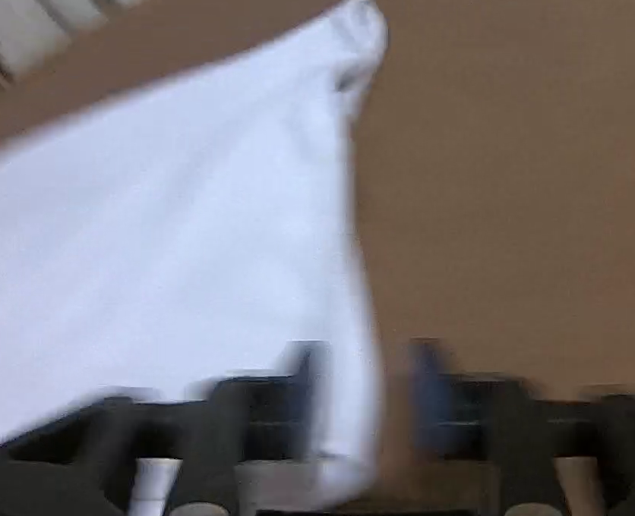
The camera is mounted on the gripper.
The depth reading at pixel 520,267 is 186 mm.
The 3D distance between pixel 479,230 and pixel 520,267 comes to 23 mm.
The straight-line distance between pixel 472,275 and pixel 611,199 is 58 mm.
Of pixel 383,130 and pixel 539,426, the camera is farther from pixel 383,130.
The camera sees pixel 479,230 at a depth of 202 mm.
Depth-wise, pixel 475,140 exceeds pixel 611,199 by 44 mm.
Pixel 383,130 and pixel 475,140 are 47 mm apart.
